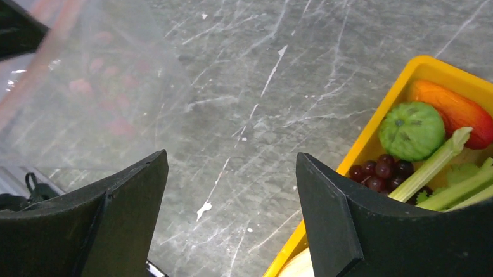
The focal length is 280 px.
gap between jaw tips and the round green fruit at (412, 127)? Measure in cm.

25.6 cm

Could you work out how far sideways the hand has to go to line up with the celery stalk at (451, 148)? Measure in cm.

Right: 23.5 cm

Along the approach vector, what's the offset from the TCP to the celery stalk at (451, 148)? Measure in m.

0.091 m

